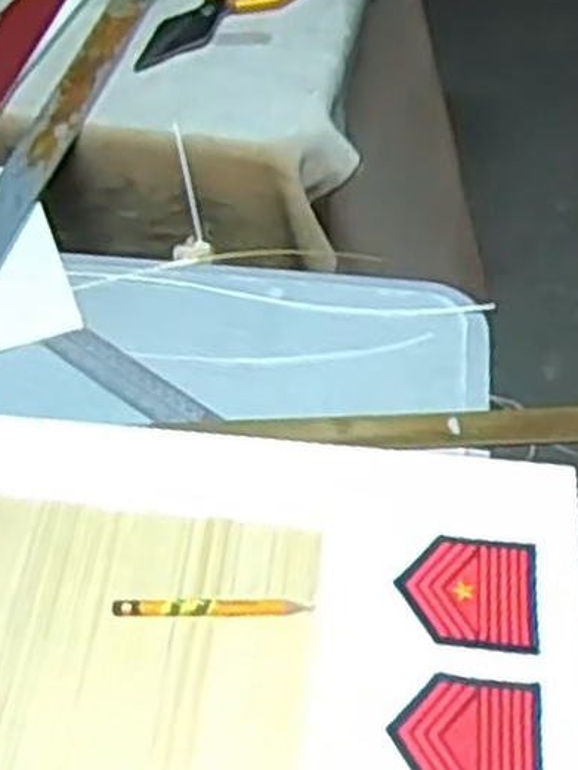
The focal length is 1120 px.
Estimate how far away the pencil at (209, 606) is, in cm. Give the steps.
Edge pixels: (111, 608), (306, 608)
Actual size across the view ~ 10.3 cm
Apparent size = 306 - 111 = 195 px
Depth = focal length * actual size / apparent size = 1120 * 10.3 / 195 = 59.2 cm
